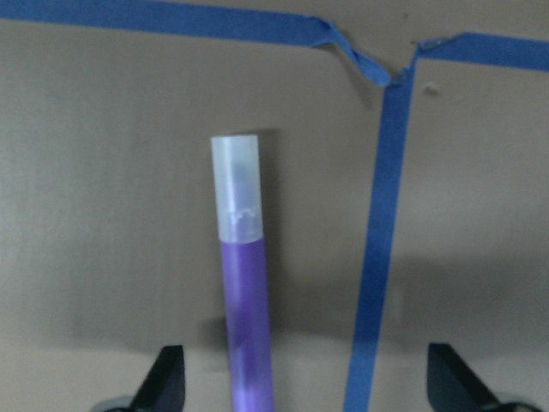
1. How far does the spot at pixel (51, 379) lie from the point of view of this shot? Tell me briefly.
152 millimetres.
2. Not the pixel distance, the real one: how far is the spot at pixel (51, 240) from the spot at pixel (106, 191)? Tell me briefly.
Straight line: 27 millimetres.
3. I want to know how far the spot at pixel (218, 375) is from the camera. Answer in a sentence.
The spot at pixel (218, 375) sits about 154 millimetres away.
4. Depth estimate for the spot at pixel (106, 191), please. Answer in a sentence.
The depth is 141 millimetres.
5. Where along the depth axis is the spot at pixel (375, 26), counting from the camera? Tell me briefly.
Maybe 135 millimetres.
6. Is the camera more than 400 millimetres away from the spot at pixel (51, 240)?
No.
